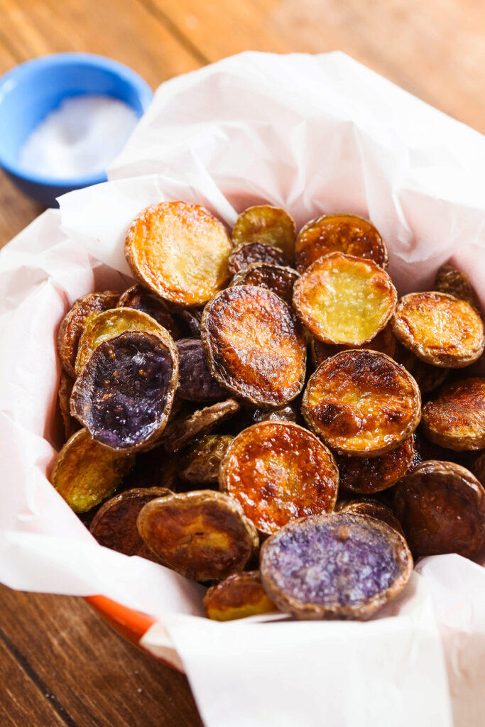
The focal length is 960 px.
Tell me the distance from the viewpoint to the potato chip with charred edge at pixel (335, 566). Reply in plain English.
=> The distance from the camera to the potato chip with charred edge at pixel (335, 566) comes out to 25 cm.
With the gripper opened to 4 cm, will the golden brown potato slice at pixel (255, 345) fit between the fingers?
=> Yes
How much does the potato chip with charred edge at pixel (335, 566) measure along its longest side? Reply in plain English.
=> The longest side of the potato chip with charred edge at pixel (335, 566) is approximately 4 cm.
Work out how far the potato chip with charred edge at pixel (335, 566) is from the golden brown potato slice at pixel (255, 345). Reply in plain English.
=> From the potato chip with charred edge at pixel (335, 566) to the golden brown potato slice at pixel (255, 345) it is 7 cm.
